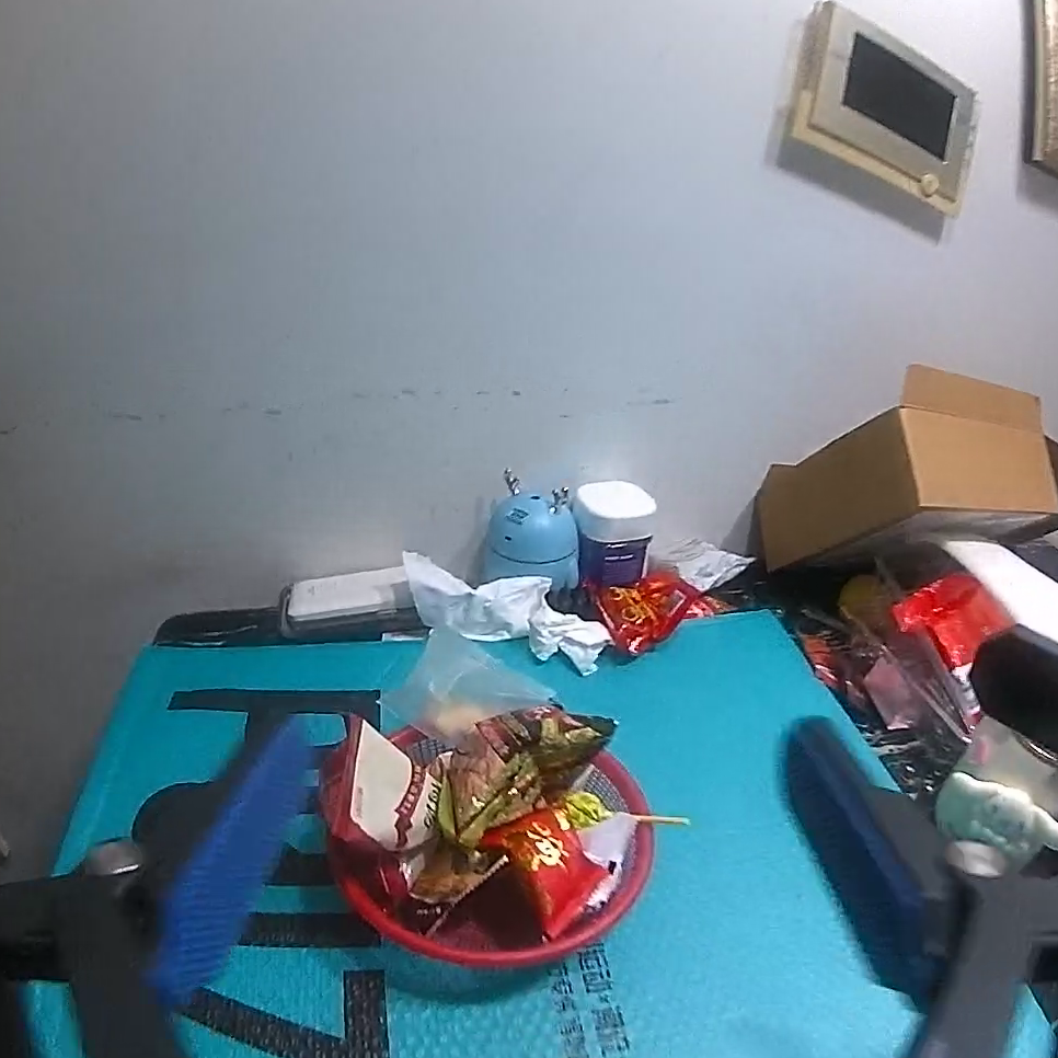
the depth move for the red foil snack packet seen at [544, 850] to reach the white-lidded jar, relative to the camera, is farther
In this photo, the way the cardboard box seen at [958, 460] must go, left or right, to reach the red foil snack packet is left.
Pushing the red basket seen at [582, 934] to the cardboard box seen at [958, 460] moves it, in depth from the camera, farther
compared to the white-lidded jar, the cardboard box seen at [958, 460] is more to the right in this shot.
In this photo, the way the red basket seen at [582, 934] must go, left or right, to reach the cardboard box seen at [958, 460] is right.
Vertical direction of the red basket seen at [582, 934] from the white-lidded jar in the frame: down
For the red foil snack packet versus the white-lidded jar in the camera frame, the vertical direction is down.
